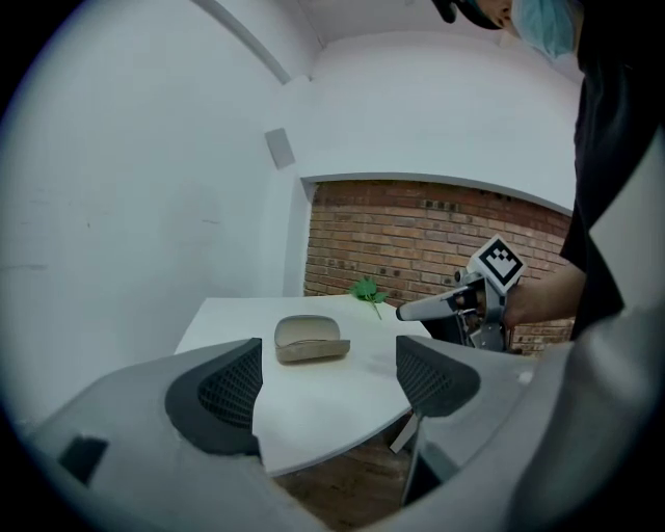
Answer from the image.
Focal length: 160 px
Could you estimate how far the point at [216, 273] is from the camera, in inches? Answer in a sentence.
From where the picture was taken, the point at [216, 273] is about 24.4 inches away.
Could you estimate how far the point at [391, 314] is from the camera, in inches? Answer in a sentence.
From where the picture was taken, the point at [391, 314] is about 24.7 inches away.
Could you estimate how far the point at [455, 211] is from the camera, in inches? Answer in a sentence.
From where the picture was taken, the point at [455, 211] is about 28.0 inches away.
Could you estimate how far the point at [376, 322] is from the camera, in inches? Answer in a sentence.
From where the picture was taken, the point at [376, 322] is about 21.2 inches away.
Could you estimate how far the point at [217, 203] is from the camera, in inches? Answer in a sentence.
From where the picture was taken, the point at [217, 203] is about 22.6 inches away.
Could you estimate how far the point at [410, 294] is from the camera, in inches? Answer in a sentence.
From where the picture was taken, the point at [410, 294] is about 32.2 inches away.
